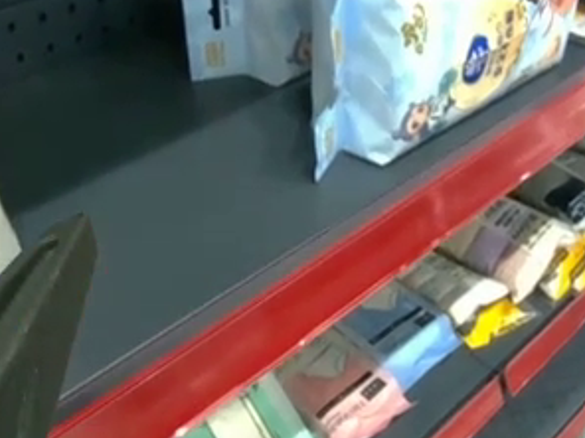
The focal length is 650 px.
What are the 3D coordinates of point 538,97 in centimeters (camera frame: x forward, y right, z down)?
(45.0, 17.2, -8.3)

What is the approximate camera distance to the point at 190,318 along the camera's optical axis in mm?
315

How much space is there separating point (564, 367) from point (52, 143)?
3.654 ft

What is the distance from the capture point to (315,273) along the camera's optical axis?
349mm

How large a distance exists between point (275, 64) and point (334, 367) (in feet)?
1.30

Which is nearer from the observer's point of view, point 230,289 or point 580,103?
point 230,289

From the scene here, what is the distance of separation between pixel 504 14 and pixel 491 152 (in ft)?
0.28

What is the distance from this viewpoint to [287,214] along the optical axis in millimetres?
370

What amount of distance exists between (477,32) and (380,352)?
453mm

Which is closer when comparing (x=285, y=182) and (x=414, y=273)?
(x=285, y=182)

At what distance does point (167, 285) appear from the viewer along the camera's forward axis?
0.33 meters

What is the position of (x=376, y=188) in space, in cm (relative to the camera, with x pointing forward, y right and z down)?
(39.0, 5.1, -1.7)

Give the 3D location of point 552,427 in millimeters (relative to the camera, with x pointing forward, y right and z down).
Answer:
(1142, 477, 385)

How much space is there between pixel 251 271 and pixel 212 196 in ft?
0.23

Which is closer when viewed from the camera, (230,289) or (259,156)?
(230,289)

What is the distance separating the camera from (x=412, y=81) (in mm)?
372

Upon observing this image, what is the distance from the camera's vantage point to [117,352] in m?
0.30

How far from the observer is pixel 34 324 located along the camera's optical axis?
0.10 meters

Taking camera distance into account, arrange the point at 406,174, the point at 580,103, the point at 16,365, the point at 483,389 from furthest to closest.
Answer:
the point at 483,389 > the point at 580,103 > the point at 406,174 > the point at 16,365

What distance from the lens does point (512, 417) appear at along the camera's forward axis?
115.6cm

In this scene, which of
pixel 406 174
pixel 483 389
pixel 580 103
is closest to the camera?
pixel 406 174

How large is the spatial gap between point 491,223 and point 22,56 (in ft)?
2.05

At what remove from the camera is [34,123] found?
1.506ft
